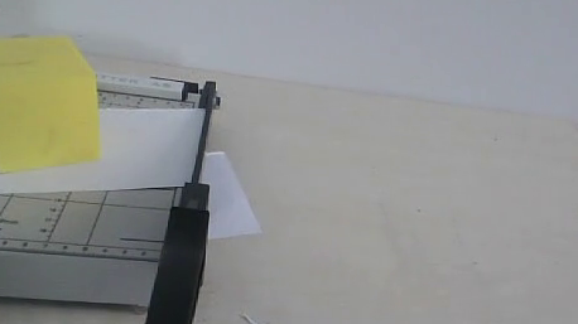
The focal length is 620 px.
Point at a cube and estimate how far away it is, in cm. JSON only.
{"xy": [34, 83], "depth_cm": 36.7}
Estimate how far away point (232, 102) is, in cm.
60.6
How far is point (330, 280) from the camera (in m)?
0.418
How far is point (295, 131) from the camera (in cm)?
58.2
